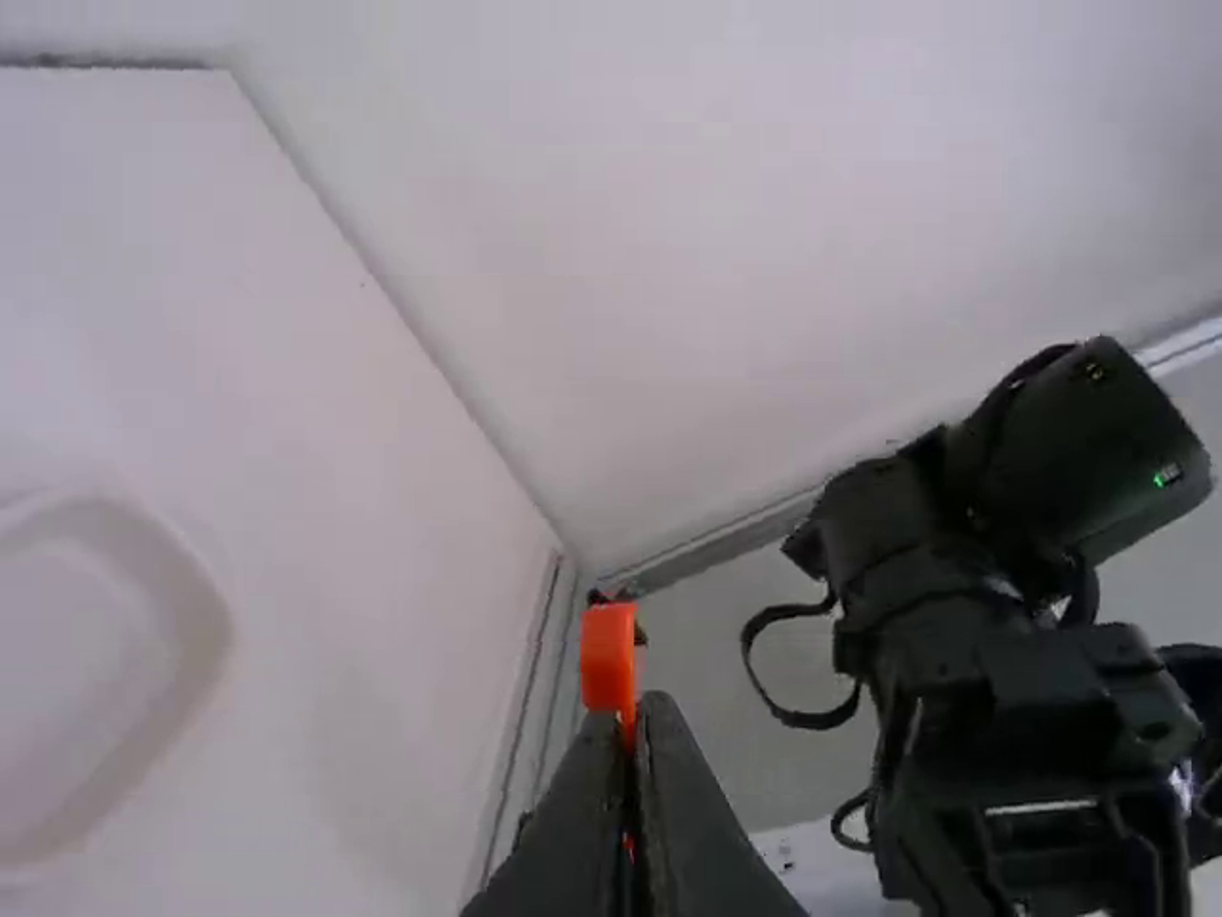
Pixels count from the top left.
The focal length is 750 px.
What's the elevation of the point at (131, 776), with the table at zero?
~2.7cm.
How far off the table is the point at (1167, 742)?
~45.1cm.
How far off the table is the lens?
~41.5cm.
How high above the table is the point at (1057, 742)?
~42.9cm.
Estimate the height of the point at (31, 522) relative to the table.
~1.8cm.
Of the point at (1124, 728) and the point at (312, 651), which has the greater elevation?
The point at (1124, 728).
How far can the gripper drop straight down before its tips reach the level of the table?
~37.5cm.
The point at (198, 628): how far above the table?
~2.0cm.
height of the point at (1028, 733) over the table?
~42.3cm.
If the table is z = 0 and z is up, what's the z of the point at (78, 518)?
~2.0cm.
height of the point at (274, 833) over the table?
~0.0cm.
